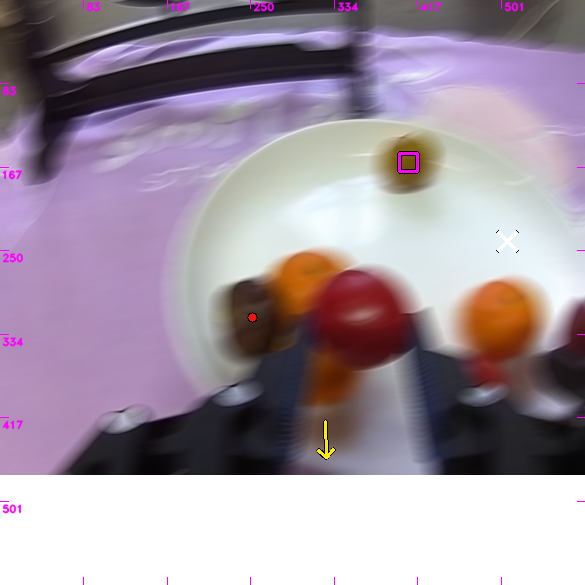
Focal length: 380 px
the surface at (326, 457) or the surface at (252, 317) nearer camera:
the surface at (326, 457)
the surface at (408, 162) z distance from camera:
10 in
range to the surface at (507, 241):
9 in
